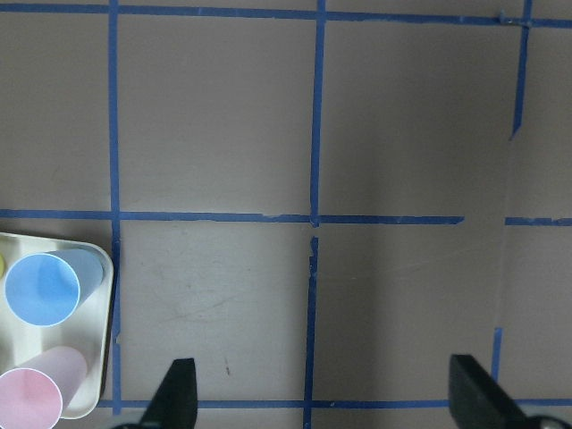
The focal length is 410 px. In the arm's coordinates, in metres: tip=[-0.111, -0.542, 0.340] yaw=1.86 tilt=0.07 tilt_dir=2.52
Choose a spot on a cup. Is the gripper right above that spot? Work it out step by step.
Cup: at (46, 285)
Where the gripper would land: (284, 244)
Gap right in the picture ≈ -0.271 m
Gap up in the picture ≈ -0.036 m
Picture right, in the arm's axes = (cos(yaw), sin(yaw)) = (cos(1.86), sin(1.86)) = (-0.285, 0.958)
Picture up, in the arm's axes = (-sin(yaw), cos(yaw)) = (-0.958, -0.285)
Move = gap right × picture right + gap up × picture up = -0.271 × (-0.285, 0.958) + (-0.036) × (-0.958, -0.285) = (0.112, -0.249) m
Goal = tip + move = (-0.111, -0.542) + (0.112, -0.249) = (0.001, -0.791) m
Distance to move = √(0.112² + (-0.249)²) = 0.273 m
Lined up (within 0.02 m)? 0.273 ≥ 0.02, so no
